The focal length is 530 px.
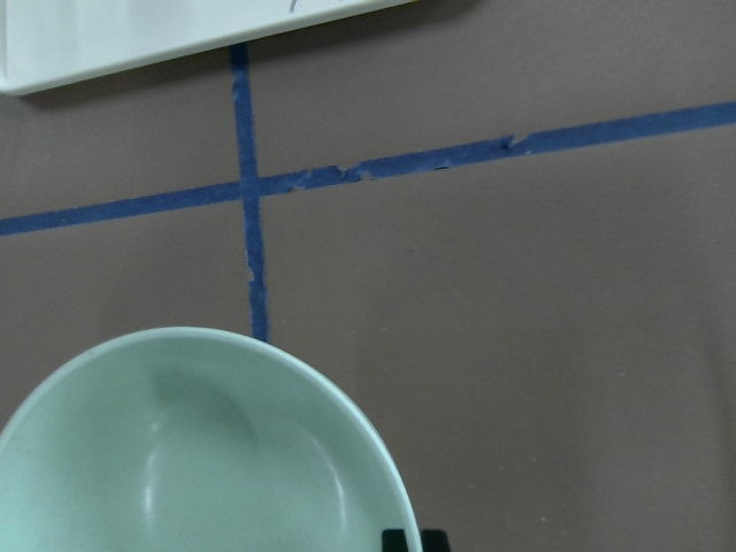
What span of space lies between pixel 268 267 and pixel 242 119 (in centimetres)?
8.0

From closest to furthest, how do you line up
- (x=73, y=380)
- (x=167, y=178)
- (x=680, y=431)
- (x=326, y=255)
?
1. (x=73, y=380)
2. (x=680, y=431)
3. (x=326, y=255)
4. (x=167, y=178)

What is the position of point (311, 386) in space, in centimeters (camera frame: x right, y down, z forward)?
(-2.0, 3.8, 18.1)

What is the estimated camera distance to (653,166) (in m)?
0.230

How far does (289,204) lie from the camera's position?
26.9 cm

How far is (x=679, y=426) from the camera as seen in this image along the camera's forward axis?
0.721 feet

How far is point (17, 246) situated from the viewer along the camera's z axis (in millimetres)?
308

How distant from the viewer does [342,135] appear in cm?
26.6

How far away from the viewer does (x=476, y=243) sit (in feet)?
0.805

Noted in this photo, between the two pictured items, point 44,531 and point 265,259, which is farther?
point 265,259

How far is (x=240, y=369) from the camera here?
0.184m

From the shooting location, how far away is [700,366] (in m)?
0.220

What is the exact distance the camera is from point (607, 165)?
23.5cm

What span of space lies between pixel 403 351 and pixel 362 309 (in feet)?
0.091

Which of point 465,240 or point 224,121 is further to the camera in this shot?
point 224,121

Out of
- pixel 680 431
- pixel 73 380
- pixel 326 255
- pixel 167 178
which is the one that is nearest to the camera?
pixel 73 380

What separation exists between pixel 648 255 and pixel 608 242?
1.7 cm

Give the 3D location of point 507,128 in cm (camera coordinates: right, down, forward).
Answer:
(6.4, -6.8, 24.6)

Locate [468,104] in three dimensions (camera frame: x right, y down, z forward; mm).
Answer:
(47, -81, 252)

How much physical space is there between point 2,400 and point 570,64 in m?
0.349

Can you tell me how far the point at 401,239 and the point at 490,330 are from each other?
59 mm

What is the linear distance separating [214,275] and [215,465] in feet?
0.354

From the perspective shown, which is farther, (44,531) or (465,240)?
(465,240)
